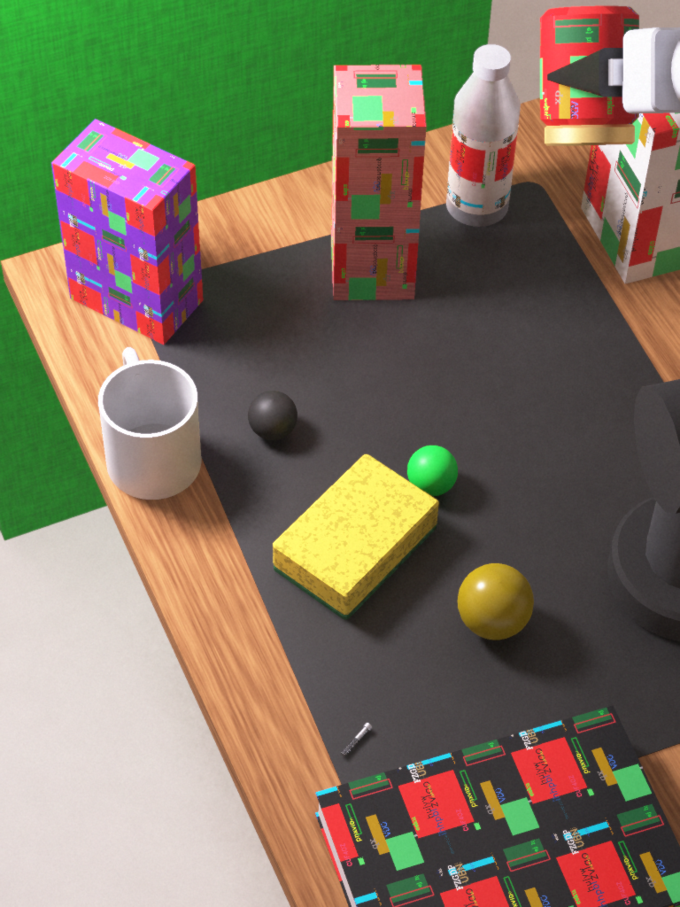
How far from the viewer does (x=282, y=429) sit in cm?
158.3

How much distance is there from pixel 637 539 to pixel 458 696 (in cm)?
18.4

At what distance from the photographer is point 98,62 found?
1.921 meters

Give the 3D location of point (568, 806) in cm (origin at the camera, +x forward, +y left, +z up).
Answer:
(137.9, -15.8, -24.4)

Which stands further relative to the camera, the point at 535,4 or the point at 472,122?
the point at 535,4

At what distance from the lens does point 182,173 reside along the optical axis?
1.561 m

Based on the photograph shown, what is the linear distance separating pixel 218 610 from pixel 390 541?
0.140 m

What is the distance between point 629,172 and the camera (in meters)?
1.643

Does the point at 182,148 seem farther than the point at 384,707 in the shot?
Yes

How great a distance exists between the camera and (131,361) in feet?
5.123

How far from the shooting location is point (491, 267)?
1.725 meters

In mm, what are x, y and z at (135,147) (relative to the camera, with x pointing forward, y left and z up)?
(1577, 162, 242)

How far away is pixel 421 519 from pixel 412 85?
342 millimetres

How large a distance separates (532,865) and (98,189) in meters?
0.616

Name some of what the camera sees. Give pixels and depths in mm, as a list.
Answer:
- box (376, 181): 1585 mm
- jar (573, 104): 1476 mm

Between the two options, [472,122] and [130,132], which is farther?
[130,132]

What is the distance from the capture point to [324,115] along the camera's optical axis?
2.108 m

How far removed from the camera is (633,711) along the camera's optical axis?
1462 mm
